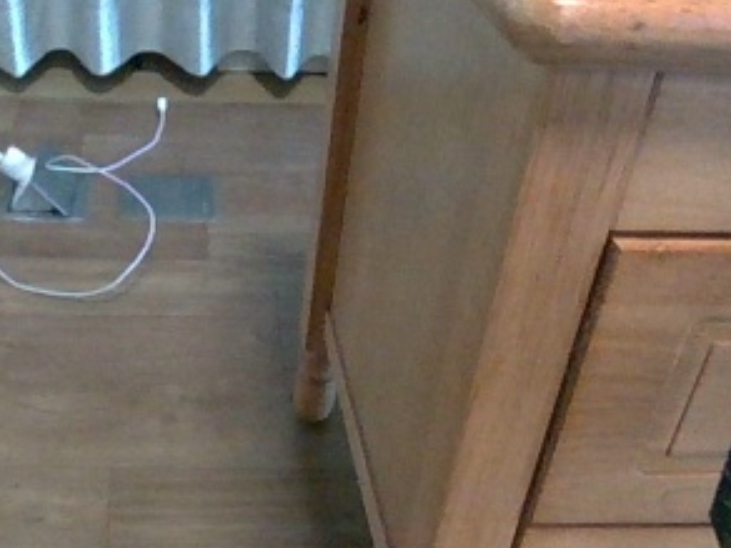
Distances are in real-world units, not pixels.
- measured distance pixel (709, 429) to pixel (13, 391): 0.656 m
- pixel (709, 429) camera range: 0.445 m
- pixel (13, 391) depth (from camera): 0.899 m
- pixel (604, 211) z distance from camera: 0.371 m
